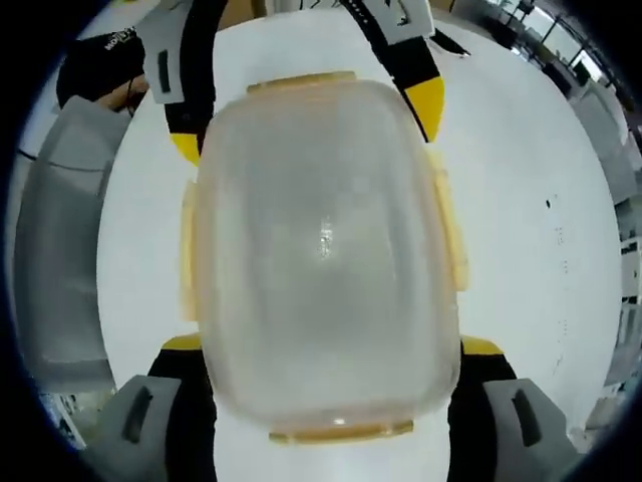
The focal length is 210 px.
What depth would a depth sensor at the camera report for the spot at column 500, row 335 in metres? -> 0.129
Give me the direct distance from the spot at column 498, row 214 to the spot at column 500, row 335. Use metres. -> 0.110
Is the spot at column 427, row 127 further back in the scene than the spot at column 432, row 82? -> Yes.
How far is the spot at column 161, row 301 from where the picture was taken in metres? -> 0.142
